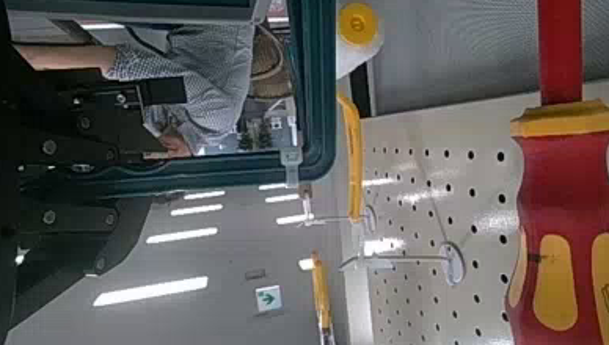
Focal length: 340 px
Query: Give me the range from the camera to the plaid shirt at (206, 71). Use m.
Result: 1.174 metres
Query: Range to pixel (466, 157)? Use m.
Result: 0.260 metres
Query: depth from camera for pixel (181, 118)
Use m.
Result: 1.104 metres
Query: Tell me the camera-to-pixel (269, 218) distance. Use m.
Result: 3.649 metres
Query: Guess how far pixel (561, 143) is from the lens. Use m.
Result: 0.089 metres
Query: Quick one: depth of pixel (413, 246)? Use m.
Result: 0.358 metres
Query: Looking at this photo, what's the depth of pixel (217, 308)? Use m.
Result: 3.087 metres
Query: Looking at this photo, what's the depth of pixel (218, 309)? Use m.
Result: 3.076 metres
